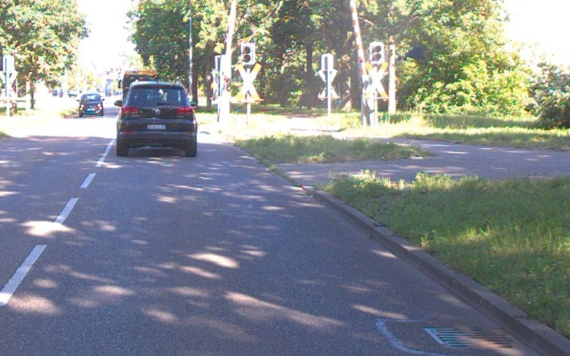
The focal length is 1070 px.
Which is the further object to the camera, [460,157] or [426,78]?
[426,78]

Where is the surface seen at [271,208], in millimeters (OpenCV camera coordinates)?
(-184, 377, 14054)

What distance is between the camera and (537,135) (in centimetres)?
2898

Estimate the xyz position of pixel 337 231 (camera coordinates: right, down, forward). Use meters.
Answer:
(0.57, 0.56, 11.91)

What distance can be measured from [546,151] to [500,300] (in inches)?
669

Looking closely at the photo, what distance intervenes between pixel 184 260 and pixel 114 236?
1.64m

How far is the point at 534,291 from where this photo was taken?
7.72 metres

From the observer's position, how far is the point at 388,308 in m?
7.77

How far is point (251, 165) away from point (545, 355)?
50.3ft

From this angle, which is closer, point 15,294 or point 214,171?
point 15,294

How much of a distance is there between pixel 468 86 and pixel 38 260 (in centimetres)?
4752

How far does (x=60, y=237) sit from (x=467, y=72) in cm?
4619

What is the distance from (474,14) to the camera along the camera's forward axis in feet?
189

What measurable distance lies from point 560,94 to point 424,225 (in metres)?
21.1

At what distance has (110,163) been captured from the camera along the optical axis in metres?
21.6

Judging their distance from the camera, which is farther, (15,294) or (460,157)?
(460,157)

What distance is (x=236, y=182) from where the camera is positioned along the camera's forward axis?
58.5 ft

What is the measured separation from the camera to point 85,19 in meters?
54.6

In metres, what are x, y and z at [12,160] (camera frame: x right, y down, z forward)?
(-6.08, -0.36, 23.50)

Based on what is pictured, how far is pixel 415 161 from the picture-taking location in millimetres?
22020

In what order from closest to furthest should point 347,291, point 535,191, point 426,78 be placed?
point 347,291 → point 535,191 → point 426,78

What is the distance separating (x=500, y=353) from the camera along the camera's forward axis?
675 centimetres

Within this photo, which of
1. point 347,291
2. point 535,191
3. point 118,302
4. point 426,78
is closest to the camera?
point 118,302
